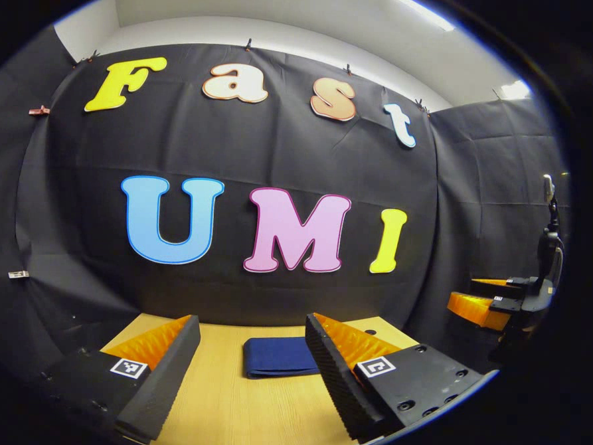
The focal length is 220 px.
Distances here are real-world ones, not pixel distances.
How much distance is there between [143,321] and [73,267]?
36.6cm

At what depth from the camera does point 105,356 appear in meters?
0.05

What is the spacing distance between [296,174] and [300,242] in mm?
261

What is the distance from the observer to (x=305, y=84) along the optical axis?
29.40 inches

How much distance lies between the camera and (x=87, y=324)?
0.41 m

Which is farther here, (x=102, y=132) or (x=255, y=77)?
(x=255, y=77)

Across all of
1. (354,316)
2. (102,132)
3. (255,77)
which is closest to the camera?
(102,132)

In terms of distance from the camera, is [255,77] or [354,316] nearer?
[255,77]

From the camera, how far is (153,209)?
544 millimetres

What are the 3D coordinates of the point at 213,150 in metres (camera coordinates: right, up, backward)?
(-0.260, 0.269, -0.615)

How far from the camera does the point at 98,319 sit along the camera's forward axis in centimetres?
46.1

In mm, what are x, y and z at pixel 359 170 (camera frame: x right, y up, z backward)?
(254, 226, -788)

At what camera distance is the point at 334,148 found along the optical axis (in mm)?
758

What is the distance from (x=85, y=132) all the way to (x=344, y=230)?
42.51 inches

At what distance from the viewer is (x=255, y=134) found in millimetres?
662

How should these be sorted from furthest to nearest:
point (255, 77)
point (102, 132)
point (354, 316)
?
point (354, 316) → point (255, 77) → point (102, 132)

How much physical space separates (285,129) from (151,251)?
666 mm

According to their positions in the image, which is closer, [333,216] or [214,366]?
[214,366]

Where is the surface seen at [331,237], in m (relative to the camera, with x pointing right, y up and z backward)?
(0.124, -0.060, -0.748)

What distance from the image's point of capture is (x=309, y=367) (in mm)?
497

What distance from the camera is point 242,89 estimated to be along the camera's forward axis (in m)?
0.64

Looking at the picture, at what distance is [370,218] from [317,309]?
1.497 ft

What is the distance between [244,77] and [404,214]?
36.85 inches
